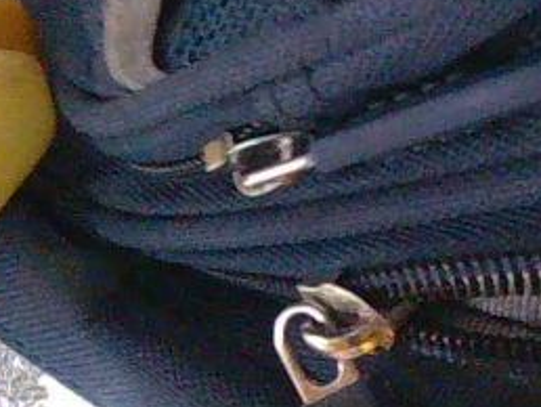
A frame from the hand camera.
The actual distance between the surface at <261, 40> and the surface at <152, 17> is close to one inch.
The actual distance between the surface at <219, 17> and the surface at <418, 114> is close to one inch.
Looking through the camera, the surface at <294, 26> is about three inches away.
In terms of distance to the camera, between the surface at <418, 114> and the surface at <152, 17> the larger belongs to the surface at <152, 17>.
